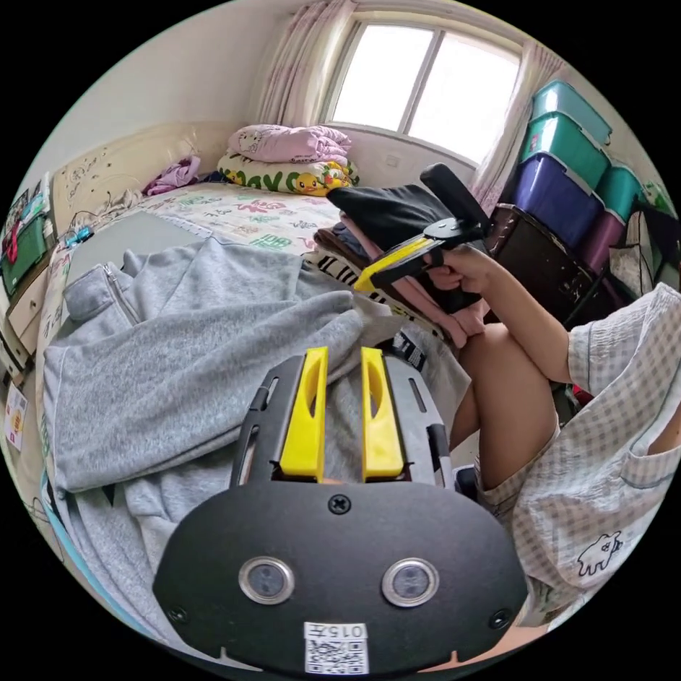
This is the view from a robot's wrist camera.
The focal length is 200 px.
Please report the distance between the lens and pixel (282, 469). Approximately 6.1 centimeters.
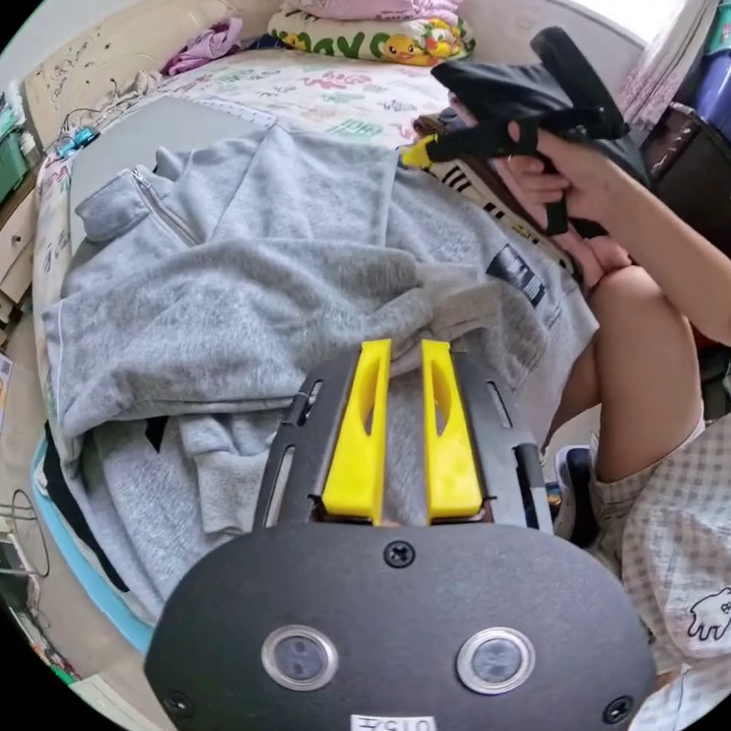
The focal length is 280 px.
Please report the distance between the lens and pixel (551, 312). Approximately 29.0 centimeters.
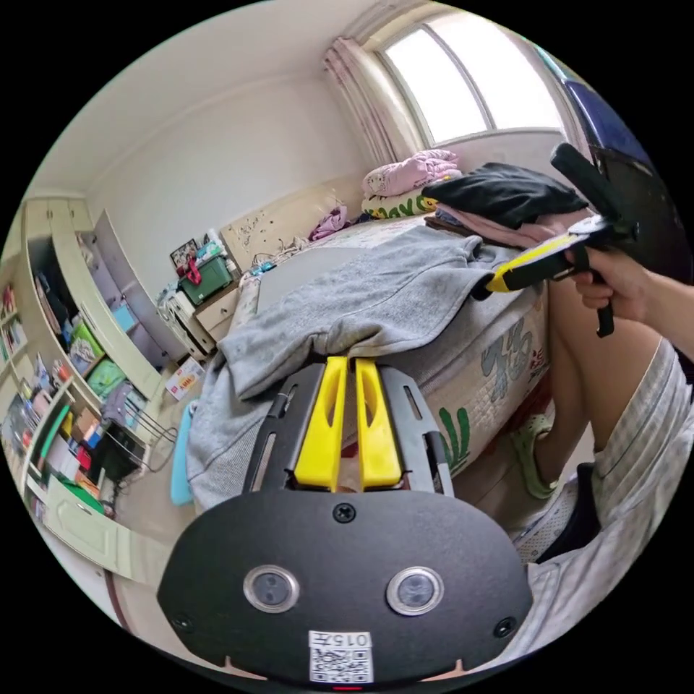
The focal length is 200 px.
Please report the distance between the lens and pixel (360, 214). Approximately 229.0 centimeters.
